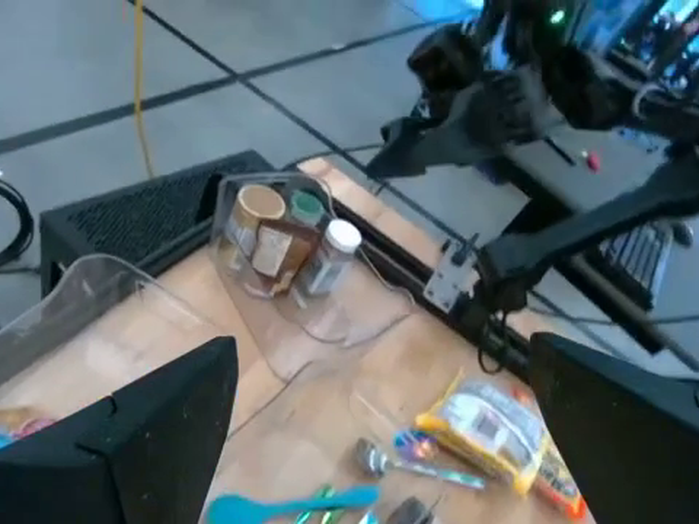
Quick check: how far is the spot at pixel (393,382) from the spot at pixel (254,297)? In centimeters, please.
Looks like 21.2 centimeters.
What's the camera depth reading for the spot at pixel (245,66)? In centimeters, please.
The camera is 277.1 centimeters from the spot at pixel (245,66).
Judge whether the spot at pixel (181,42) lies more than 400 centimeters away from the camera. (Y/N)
N
